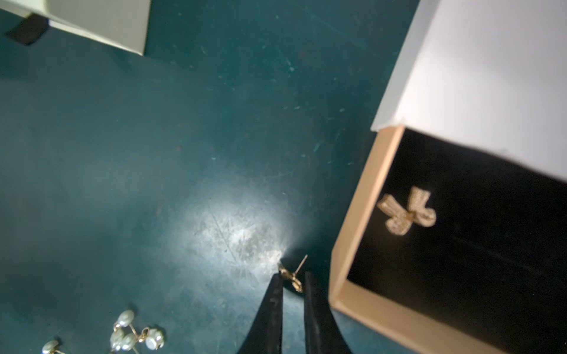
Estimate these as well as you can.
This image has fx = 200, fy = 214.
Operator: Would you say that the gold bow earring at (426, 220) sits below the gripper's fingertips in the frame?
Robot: No.
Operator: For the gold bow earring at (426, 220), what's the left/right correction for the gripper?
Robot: 2.1 inches right, approximately.
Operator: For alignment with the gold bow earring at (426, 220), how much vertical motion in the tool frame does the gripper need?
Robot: Around 1.4 inches up, I think.
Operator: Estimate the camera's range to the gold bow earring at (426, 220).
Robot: It's roughly 3.2 inches from the lens.
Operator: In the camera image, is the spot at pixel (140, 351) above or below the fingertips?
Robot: In the camera image, the spot at pixel (140, 351) is below the fingertips.
